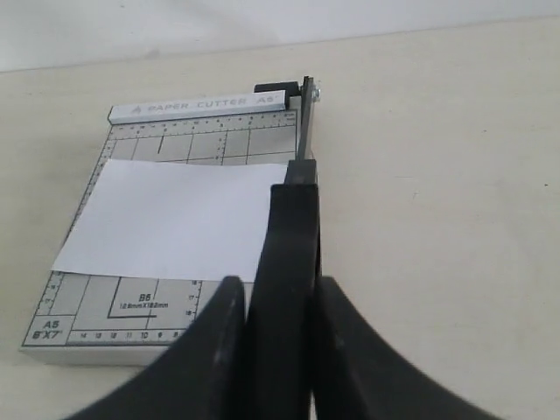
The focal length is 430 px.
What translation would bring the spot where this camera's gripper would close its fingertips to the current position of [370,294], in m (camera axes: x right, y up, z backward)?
(0.065, -0.040, -0.183)

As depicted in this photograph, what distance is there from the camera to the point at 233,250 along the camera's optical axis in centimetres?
30.0

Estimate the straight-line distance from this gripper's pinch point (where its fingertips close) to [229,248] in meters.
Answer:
0.18

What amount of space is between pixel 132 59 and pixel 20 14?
0.426 feet

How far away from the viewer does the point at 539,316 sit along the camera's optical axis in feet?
0.90

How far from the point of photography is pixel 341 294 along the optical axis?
104 mm

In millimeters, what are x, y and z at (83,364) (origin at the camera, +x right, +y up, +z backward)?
(-132, -117, -295)

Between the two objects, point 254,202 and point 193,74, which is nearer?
point 254,202

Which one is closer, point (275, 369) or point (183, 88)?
point (275, 369)

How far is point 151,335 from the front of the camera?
0.27 m

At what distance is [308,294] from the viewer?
0.11 meters

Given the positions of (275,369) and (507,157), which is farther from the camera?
(507,157)

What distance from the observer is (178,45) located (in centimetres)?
53.1

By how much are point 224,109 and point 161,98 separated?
0.465 feet

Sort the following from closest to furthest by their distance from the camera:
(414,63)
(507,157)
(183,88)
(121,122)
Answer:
1. (507,157)
2. (121,122)
3. (414,63)
4. (183,88)

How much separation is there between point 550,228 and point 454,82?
0.587 feet

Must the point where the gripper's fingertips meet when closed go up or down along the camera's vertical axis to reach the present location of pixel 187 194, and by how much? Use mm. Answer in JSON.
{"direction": "up", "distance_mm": 29}

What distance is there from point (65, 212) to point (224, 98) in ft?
0.60

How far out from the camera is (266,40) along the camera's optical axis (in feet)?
1.69

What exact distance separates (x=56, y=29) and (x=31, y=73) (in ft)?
0.31

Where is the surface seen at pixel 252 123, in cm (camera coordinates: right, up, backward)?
(-2.3, 6.0, -38.1)

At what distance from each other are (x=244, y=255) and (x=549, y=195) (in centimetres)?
23.5

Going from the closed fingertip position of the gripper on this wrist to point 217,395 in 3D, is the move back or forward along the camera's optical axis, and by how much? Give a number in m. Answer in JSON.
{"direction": "back", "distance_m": 0.047}

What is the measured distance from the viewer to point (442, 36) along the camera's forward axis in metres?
0.48

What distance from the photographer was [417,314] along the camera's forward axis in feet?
0.95

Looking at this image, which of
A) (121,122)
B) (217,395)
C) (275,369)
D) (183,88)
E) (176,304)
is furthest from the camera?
(183,88)

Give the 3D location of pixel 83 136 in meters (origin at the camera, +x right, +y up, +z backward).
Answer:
(-0.213, 0.061, -0.475)
